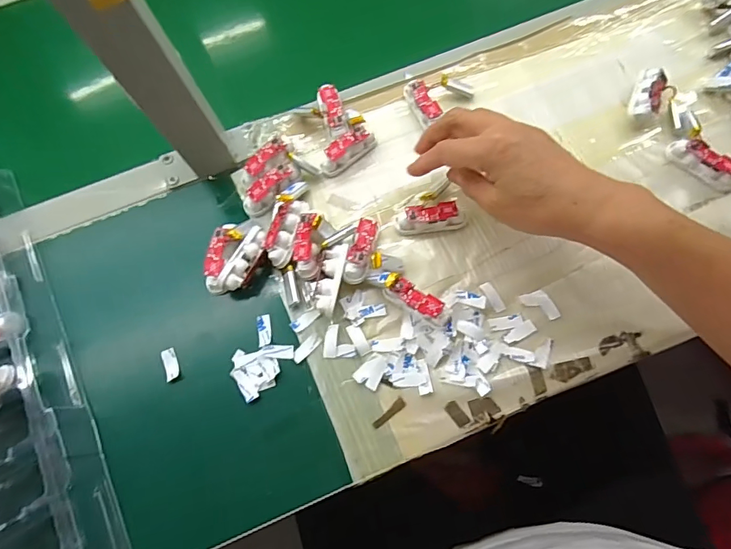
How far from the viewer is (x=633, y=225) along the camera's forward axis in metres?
0.267

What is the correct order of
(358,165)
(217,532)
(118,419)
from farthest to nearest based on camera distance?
(358,165)
(118,419)
(217,532)

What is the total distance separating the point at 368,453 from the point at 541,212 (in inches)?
8.46

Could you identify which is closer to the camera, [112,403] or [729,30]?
[112,403]

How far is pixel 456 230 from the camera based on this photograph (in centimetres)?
38.9

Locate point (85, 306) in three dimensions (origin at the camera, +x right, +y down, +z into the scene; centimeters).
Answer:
(-24.8, 2.8, 40.0)

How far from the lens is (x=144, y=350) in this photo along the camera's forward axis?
376 millimetres

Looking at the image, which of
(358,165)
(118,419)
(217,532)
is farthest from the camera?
(358,165)

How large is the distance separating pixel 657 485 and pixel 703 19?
49.9 cm

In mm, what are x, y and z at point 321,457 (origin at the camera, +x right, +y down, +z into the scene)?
(-32, 137, 337)

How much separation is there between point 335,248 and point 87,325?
0.739 ft

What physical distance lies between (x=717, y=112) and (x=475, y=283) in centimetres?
30.1

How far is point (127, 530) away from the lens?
330 millimetres

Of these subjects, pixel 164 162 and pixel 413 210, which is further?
pixel 164 162

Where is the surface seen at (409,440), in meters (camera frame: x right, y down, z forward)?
(0.033, 0.125, 0.337)

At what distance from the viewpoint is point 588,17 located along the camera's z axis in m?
0.461

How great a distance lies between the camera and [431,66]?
0.445m

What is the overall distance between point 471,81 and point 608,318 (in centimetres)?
26.0

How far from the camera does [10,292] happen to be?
0.383 metres

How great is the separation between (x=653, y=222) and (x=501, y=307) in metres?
0.131

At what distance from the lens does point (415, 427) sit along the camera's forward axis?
0.339 meters

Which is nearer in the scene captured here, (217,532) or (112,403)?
(217,532)

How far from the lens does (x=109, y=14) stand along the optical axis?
27.0 centimetres
